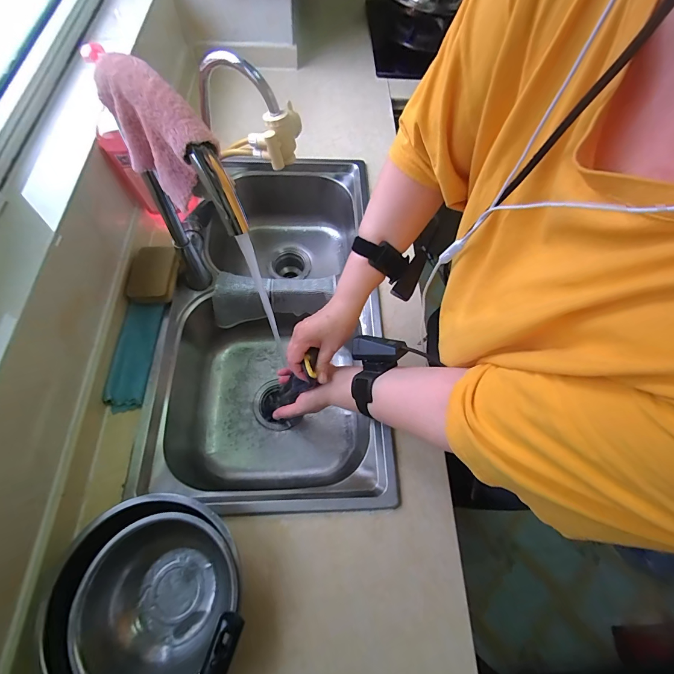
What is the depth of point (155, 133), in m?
0.306
